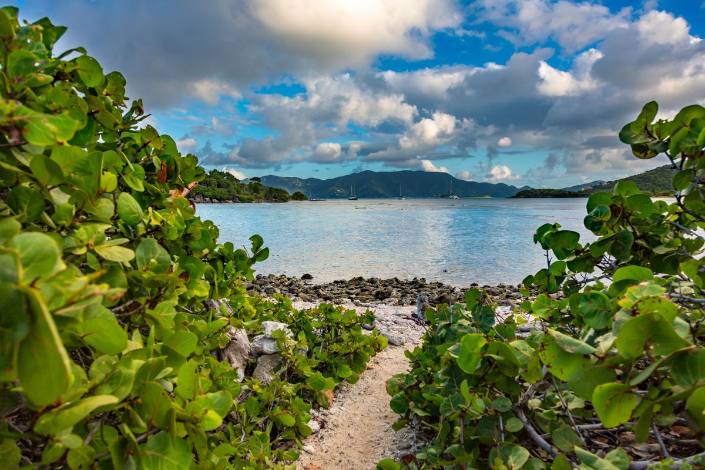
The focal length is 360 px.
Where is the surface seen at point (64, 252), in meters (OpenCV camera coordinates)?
(-0.86, 0.05, 1.08)

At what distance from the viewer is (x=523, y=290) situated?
2674mm

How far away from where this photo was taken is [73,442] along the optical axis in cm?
80

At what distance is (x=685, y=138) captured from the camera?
5.33 feet

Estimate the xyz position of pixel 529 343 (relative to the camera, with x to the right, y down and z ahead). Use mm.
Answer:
(743, 457, 1509)

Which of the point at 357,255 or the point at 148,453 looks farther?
the point at 357,255

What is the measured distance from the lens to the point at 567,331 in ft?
6.47

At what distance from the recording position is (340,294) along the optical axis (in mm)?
12641

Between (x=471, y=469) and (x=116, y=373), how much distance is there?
1.65m

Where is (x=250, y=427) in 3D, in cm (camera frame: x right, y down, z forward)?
(-77, 146, 273)

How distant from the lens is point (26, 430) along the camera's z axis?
4.11ft

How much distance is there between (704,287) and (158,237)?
8.07 ft

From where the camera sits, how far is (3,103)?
77 cm

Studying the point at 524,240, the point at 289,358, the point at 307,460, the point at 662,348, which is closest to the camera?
the point at 662,348

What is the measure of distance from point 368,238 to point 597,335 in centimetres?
2739

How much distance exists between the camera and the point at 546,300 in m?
2.09

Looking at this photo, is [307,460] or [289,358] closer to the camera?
[307,460]

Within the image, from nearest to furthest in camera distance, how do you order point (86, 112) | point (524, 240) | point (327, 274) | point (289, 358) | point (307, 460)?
1. point (86, 112)
2. point (307, 460)
3. point (289, 358)
4. point (327, 274)
5. point (524, 240)

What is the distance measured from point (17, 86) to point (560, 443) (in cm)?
216

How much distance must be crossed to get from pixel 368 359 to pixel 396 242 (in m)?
21.8

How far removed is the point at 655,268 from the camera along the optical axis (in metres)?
1.94

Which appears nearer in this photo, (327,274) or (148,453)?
(148,453)

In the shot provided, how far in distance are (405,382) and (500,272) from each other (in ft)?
50.4
